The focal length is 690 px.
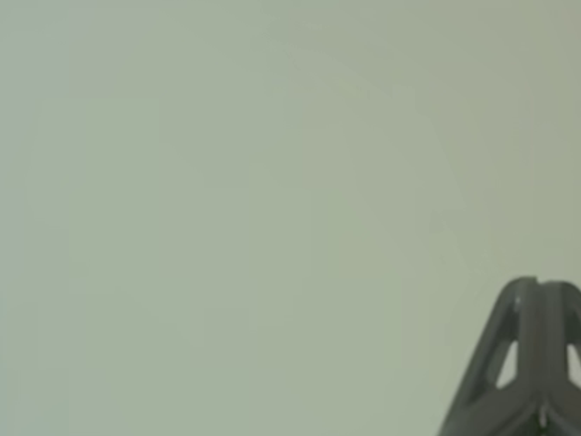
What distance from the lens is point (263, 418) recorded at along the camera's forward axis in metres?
0.822

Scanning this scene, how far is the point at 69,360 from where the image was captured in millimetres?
824

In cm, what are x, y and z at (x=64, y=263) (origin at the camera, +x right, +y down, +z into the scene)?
(-21.1, 4.6, 77.0)

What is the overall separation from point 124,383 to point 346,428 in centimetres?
24.3

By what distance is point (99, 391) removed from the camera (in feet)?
2.746

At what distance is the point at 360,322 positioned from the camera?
2.450 ft

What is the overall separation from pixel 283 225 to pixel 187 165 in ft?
0.336

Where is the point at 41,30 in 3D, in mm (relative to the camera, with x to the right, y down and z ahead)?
(-200, -157, 672)

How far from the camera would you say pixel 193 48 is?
65.5 cm

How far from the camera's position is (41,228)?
756 mm

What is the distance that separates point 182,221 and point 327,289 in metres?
0.153

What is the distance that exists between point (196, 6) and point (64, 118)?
0.532ft

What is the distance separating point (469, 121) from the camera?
24.80 inches

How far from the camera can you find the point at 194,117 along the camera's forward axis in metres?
0.681

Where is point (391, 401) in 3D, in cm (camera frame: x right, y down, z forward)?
(11.2, 21.0, 78.6)

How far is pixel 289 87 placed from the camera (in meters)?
0.652

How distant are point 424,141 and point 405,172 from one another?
36 millimetres
